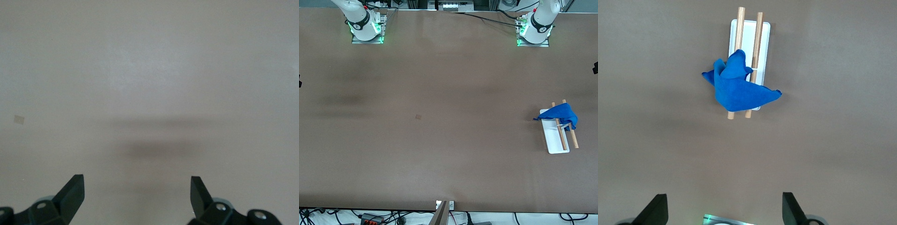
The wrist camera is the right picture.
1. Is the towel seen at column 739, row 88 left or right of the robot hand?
From what I can see, right.
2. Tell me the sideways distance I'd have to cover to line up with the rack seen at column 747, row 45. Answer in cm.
Maybe 3.2 centimetres right.
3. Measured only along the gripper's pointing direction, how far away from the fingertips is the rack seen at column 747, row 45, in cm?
Something like 36.1 centimetres.
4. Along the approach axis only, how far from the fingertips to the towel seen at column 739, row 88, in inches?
Roughly 11.1 inches ahead of the tips.
